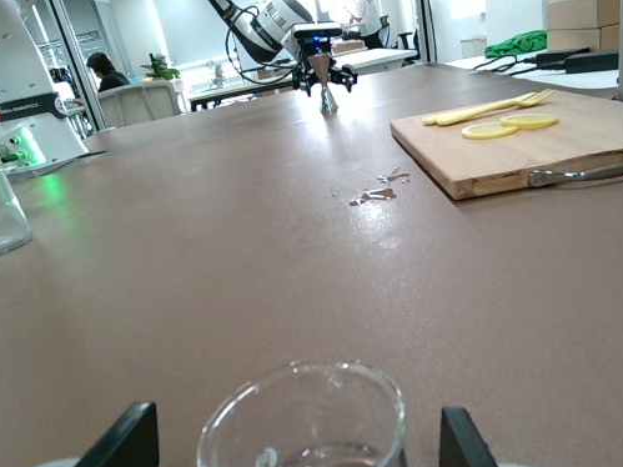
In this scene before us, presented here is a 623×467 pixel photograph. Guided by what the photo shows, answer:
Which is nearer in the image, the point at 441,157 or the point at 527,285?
the point at 527,285

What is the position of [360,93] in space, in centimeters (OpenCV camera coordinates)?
(12.3, -35.3, 121.5)

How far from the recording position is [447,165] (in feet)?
1.371

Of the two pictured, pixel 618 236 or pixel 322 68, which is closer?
pixel 618 236

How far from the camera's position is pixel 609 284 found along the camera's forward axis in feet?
0.764

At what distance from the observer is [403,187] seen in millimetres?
446

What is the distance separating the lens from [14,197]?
1.773 ft

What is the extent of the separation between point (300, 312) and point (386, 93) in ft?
3.066

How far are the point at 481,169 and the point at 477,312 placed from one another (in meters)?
0.189

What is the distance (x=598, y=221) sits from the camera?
0.300m

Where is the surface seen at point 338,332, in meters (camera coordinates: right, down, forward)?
(0.014, 0.051, 0.247)

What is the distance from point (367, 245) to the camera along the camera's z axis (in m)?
0.341

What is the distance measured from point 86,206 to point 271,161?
0.823ft

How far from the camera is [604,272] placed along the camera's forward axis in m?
0.243

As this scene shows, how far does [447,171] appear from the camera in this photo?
402mm

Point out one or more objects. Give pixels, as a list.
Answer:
- clear glass beaker [304, 458]

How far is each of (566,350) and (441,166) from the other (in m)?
0.246
